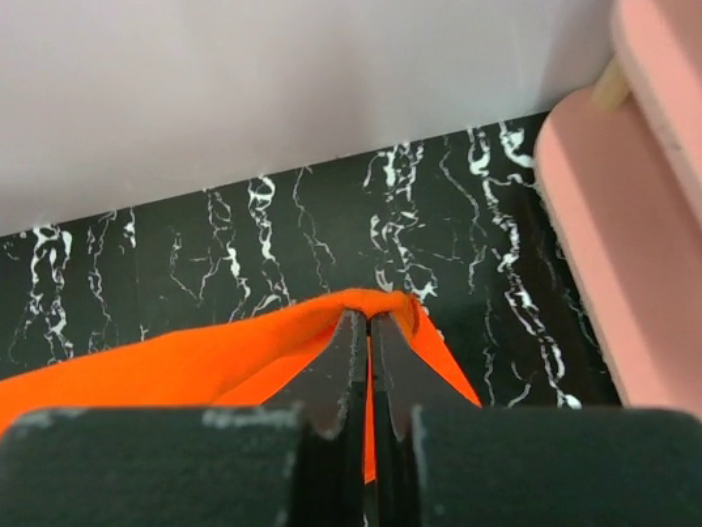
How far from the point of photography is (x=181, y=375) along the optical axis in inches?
7.72

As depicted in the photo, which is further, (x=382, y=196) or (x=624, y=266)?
(x=382, y=196)

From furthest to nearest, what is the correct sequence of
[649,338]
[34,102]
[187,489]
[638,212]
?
1. [638,212]
2. [649,338]
3. [34,102]
4. [187,489]

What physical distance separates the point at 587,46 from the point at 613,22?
12.1 centimetres

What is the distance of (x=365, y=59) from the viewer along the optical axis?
0.387 m

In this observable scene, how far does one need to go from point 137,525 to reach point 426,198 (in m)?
0.474

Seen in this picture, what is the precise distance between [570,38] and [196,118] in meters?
0.313

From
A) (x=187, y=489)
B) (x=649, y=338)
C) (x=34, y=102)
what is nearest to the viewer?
(x=187, y=489)

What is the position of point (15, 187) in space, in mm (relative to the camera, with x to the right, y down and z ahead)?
(-288, -65, 448)

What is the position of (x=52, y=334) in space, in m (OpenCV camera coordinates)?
(-0.274, 0.065, 0.483)

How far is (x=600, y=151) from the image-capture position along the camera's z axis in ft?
1.485

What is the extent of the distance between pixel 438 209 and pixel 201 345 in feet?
1.086

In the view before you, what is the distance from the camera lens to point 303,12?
0.332 metres

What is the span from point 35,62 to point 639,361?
0.479 m

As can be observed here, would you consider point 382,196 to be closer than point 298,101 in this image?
No

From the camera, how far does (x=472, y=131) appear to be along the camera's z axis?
0.509m

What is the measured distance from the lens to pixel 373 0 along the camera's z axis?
334 millimetres

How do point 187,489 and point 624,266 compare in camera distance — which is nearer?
point 187,489

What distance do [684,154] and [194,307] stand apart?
1.314ft

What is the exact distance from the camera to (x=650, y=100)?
11.38 inches

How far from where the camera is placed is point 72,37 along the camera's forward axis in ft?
1.034

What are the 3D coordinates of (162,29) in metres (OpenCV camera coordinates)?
(-0.118, -0.147, 0.323)

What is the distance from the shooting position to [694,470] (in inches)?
1.21
